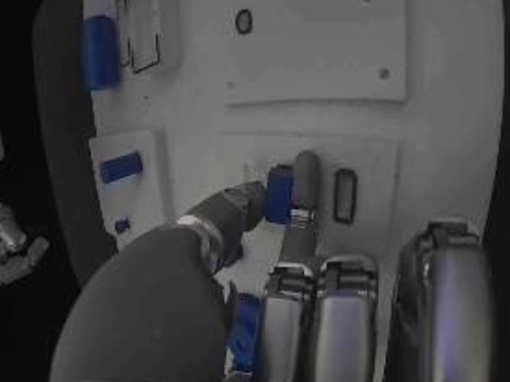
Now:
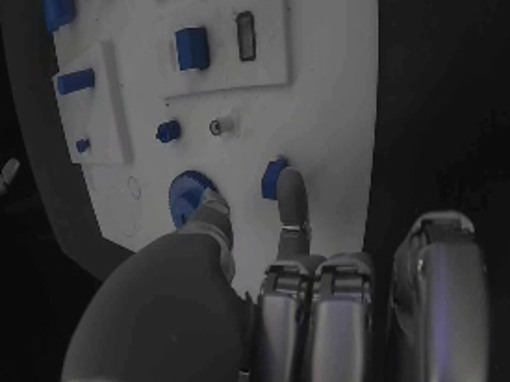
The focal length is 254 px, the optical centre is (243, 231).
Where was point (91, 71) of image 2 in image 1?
[138, 157]
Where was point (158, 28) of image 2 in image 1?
[230, 142]
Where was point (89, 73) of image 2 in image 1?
[136, 158]
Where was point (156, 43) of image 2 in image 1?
[226, 160]
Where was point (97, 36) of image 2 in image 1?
[146, 116]
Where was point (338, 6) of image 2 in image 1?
[450, 188]
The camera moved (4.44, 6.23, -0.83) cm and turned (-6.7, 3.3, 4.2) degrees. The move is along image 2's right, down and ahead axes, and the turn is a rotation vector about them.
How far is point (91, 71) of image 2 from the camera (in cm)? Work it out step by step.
In image 1: (138, 157)
Lens distortion: too large to triangulate
Estimated depth ≈ 21.9 cm
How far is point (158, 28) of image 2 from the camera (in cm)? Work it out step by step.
In image 1: (230, 142)
Lens distortion: too large to triangulate
Estimated depth ≈ 16.7 cm
